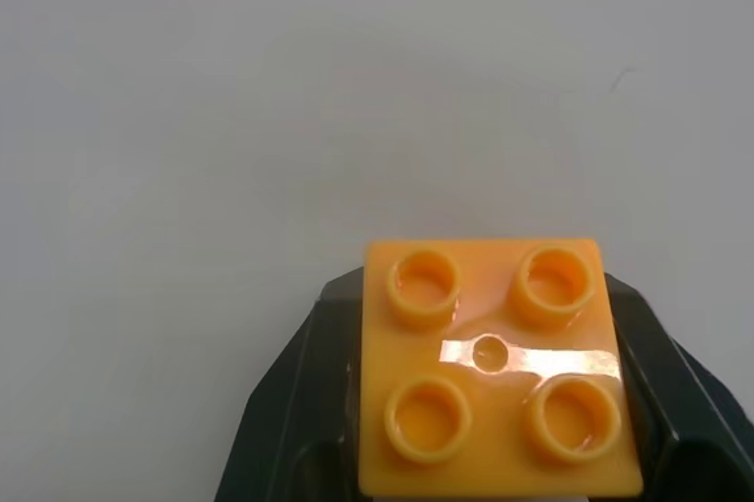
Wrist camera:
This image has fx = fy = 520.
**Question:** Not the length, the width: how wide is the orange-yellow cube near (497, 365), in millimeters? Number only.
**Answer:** 34

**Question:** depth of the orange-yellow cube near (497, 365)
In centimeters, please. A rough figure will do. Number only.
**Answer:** 7

